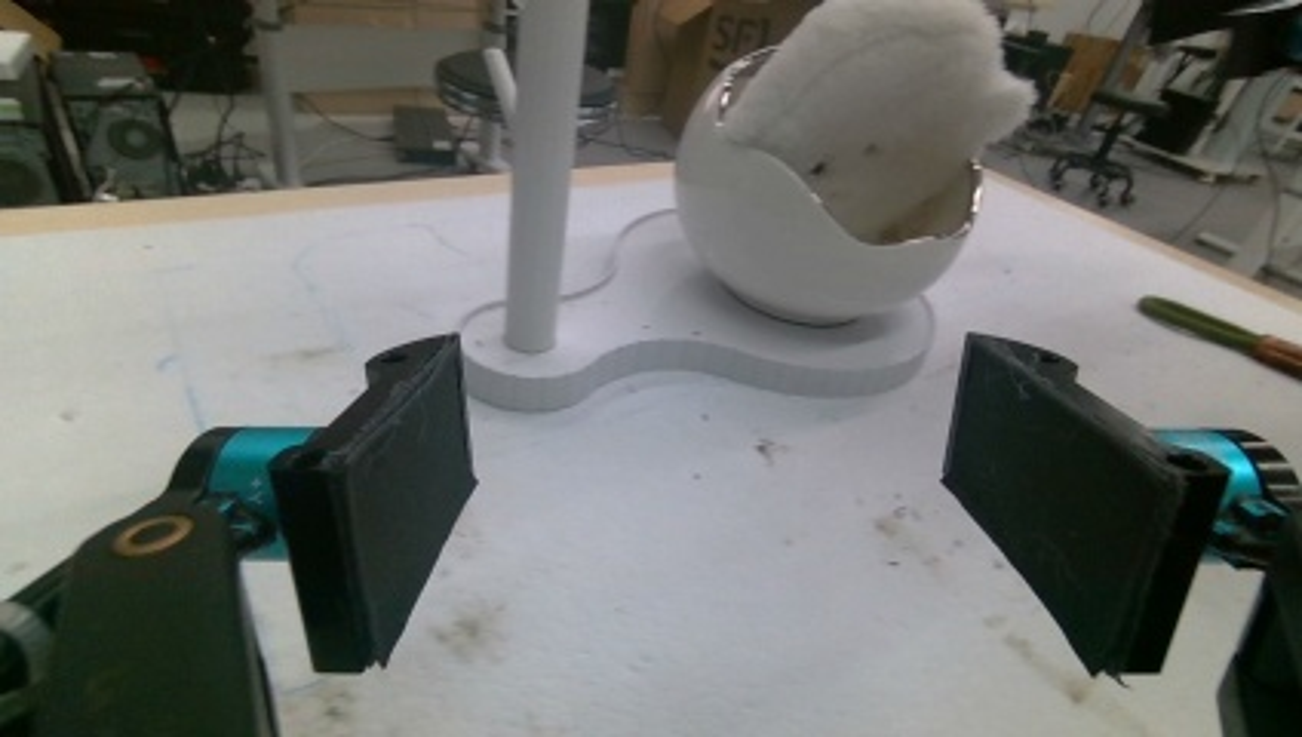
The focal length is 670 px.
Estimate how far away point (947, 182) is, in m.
0.311
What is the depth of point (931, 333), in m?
0.332
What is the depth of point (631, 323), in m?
0.289
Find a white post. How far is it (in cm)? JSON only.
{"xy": [526, 314], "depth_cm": 25.0}
